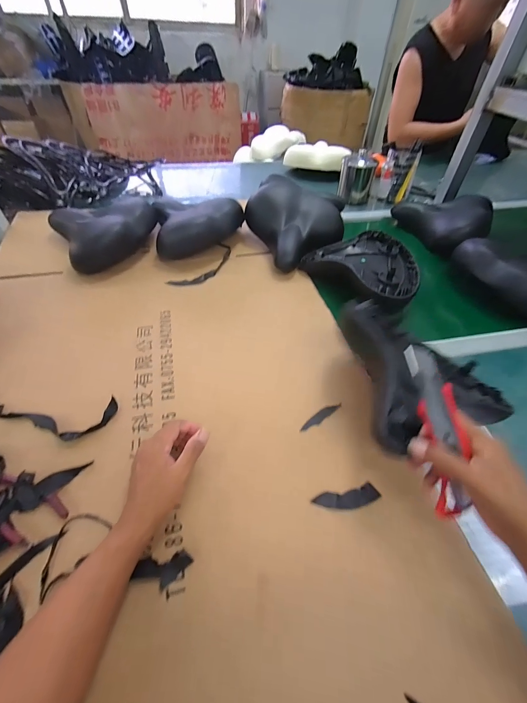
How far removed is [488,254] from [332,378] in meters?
0.465

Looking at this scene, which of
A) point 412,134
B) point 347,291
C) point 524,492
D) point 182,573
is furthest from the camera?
point 412,134

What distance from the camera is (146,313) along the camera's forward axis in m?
0.575

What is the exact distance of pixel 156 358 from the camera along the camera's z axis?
0.501 meters

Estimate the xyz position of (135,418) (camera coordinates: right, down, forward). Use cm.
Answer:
(-18.3, 9.5, 42.5)

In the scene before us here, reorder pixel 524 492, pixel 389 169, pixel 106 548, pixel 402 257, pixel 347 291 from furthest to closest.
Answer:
pixel 389 169 > pixel 402 257 > pixel 347 291 > pixel 106 548 > pixel 524 492

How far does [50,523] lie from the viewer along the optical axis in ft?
1.095

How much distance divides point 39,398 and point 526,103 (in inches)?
45.46

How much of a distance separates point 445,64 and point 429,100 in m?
0.128

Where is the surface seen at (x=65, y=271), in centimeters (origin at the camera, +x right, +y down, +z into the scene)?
(-45.3, -18.3, 68.0)

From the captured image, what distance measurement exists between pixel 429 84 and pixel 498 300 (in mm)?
1356

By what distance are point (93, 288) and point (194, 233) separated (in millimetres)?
248

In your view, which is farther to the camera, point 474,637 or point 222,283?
point 222,283

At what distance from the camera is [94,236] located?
628 mm

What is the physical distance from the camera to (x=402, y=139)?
1177mm

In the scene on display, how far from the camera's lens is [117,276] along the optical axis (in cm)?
66.6

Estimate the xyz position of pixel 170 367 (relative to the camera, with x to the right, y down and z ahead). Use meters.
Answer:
(-0.153, 0.026, 0.488)

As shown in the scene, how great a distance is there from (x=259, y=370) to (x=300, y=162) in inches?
39.55

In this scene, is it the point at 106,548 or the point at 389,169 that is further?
the point at 389,169

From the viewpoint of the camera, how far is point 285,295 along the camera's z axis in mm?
622

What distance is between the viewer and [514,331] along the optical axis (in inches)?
24.40

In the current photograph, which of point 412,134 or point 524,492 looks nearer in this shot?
point 524,492

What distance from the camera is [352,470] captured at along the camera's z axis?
0.385 m
